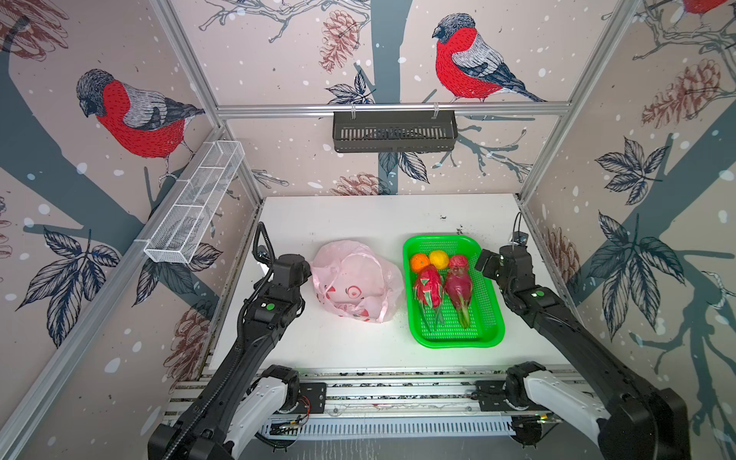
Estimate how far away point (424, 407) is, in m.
0.731
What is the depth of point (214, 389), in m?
0.430
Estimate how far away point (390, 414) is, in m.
0.725
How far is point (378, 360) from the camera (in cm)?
81.5
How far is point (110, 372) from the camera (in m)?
0.589
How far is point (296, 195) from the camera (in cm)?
126.5
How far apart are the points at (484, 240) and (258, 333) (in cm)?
89.0
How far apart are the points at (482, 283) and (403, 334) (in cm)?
29.9
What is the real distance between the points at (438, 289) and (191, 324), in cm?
75.8
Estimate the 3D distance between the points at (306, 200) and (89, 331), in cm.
83.0
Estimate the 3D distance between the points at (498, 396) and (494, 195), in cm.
83.2
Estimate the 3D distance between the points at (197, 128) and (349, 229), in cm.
62.0
